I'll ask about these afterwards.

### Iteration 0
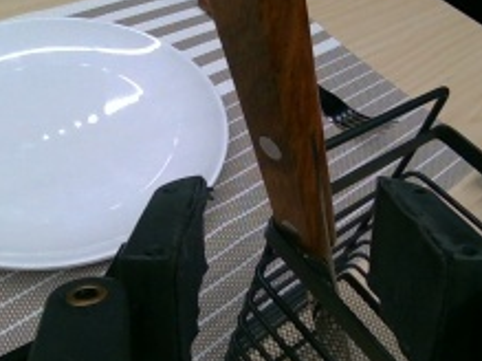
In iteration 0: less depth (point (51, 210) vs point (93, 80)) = point (51, 210)
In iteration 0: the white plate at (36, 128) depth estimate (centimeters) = 29

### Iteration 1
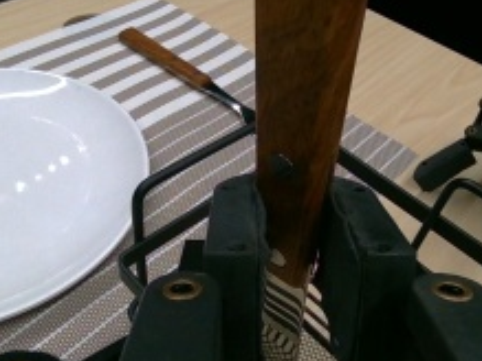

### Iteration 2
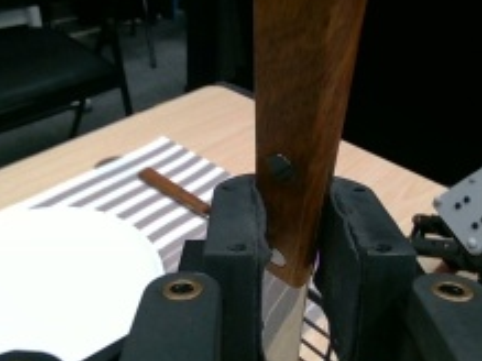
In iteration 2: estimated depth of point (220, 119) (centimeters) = 65

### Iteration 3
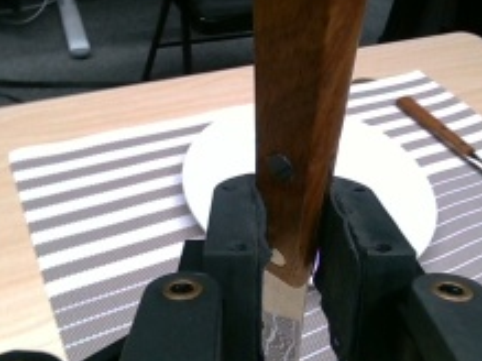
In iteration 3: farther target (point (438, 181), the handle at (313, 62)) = point (438, 181)
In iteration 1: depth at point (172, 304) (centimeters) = 7
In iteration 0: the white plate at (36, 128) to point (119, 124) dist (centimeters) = 5
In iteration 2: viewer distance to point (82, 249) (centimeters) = 43
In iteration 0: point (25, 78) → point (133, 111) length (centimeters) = 7
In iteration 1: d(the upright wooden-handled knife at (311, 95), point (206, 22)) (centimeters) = 40
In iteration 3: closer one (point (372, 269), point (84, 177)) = point (372, 269)
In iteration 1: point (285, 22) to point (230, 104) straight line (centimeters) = 30
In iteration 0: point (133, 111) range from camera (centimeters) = 31
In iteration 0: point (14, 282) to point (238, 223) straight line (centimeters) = 12
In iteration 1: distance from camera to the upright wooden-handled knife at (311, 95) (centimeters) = 8
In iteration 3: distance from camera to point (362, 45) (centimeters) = 191
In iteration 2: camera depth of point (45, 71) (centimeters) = 120
